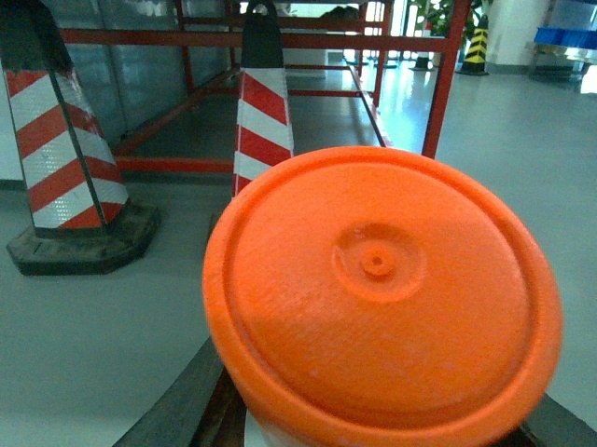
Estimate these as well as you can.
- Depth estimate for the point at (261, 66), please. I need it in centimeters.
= 90.3
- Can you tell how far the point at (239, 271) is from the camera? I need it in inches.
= 2.4
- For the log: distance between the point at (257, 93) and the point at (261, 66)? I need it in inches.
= 2.5
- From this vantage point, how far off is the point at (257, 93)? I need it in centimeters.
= 92.6
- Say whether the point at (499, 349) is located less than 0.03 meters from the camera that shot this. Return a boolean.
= false
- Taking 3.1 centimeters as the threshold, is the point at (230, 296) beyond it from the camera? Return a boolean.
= true
